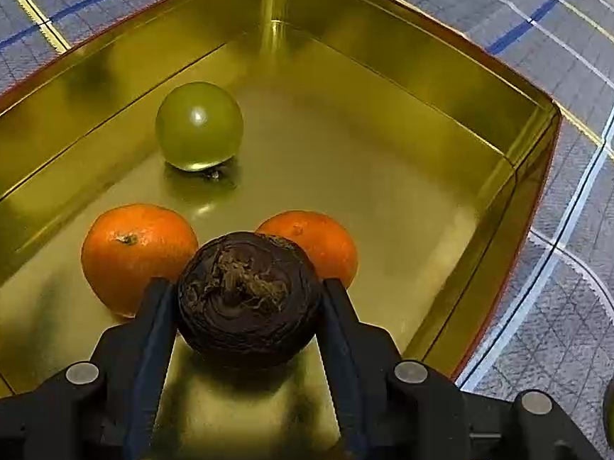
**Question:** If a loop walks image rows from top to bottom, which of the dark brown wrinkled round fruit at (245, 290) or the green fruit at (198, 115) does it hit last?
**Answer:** the dark brown wrinkled round fruit

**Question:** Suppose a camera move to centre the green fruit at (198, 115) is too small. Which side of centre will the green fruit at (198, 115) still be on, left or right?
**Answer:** left

